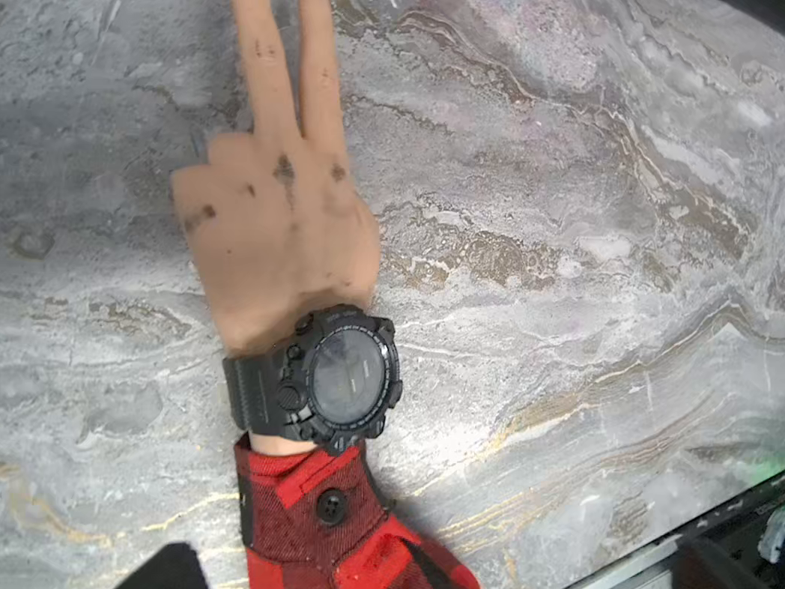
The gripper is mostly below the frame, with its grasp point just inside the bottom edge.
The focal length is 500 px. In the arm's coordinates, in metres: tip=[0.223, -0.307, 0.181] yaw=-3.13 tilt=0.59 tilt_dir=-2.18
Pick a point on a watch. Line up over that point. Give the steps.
Watch: at (318, 390)
Going straight down, the gripper lands at: (340, 430)
Gap right in the picture ≈ -0.008 m
Gap up in the picture ≈ 0.015 m
Picture right, in the arm's axes = (cos(yaw), sin(yaw)) = (cos(-3.13), sin(-3.13)) = (-1.000, -0.012)
Picture up, in the arm's axes = (-sin(yaw), cos(yaw)) = (0.012, -1.000)
Move = gap right * picture right + gap up * picture up = -0.008 * (-1.000, -0.012) + 0.015 * (0.012, -1.000) = (0.008, -0.015) m
New position = tip + move = (0.223, -0.307) + (0.008, -0.015) = (0.231, -0.322) m
Length of the move = sqrt(0.008^2 + (-0.015)^2) = 0.017 m
Lined up before moving (within 0.02 m)? 0.017 < 0.02, so yes
